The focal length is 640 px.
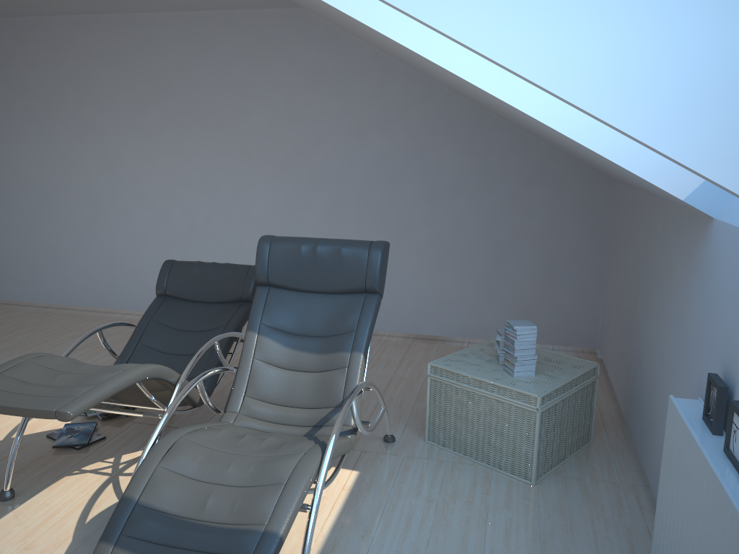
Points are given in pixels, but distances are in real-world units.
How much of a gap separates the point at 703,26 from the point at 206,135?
5.38m

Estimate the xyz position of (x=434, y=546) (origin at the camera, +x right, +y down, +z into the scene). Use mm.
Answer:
(294, 1215, 2884)

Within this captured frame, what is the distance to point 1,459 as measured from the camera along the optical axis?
360 centimetres

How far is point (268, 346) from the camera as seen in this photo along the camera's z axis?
3.41 metres

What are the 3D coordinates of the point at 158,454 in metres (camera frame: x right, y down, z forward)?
(-0.85, 0.71, 2.58)

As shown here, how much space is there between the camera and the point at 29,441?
3814 millimetres

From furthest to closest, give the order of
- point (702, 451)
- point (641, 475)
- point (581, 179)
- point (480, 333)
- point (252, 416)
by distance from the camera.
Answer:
point (480, 333) > point (581, 179) > point (641, 475) > point (252, 416) > point (702, 451)

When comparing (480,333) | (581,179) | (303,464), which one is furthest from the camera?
(480,333)

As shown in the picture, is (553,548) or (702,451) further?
(553,548)

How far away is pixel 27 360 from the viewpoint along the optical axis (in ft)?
10.2

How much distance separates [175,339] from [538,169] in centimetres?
327

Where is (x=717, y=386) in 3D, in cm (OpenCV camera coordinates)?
(121, 38, 222)

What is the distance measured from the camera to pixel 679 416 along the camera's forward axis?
7.92ft

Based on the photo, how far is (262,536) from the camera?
2220mm

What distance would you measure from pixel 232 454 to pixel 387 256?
4.59 feet

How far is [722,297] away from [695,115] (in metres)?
1.37

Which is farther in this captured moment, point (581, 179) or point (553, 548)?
point (581, 179)

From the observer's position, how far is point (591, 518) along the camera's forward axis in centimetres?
312

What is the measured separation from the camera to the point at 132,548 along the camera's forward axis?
87.8 inches

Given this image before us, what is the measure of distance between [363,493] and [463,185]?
3.12 meters

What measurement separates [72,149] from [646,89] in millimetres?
6306

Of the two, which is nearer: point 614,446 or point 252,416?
point 252,416

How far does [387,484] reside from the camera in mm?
3402
